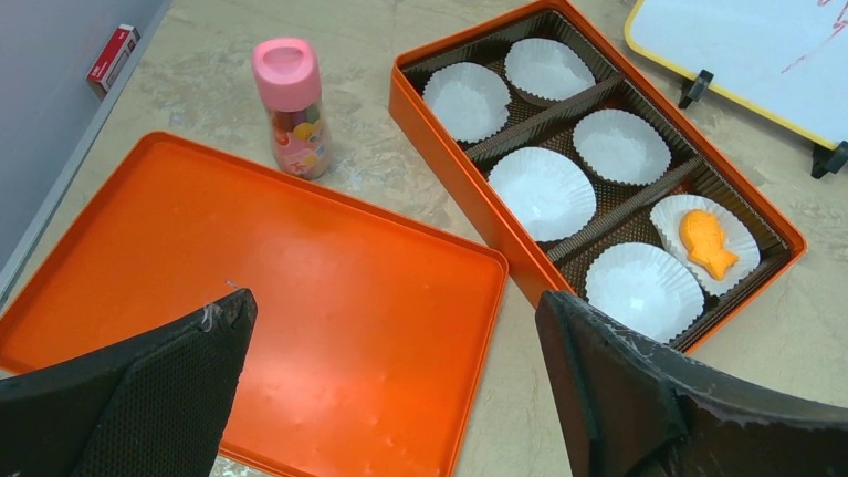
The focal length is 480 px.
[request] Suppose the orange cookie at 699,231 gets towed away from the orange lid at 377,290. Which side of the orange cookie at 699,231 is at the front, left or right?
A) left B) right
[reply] B)
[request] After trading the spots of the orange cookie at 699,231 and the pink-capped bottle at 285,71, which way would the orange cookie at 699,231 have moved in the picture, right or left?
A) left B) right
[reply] A)
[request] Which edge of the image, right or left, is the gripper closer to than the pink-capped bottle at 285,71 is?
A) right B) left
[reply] A)
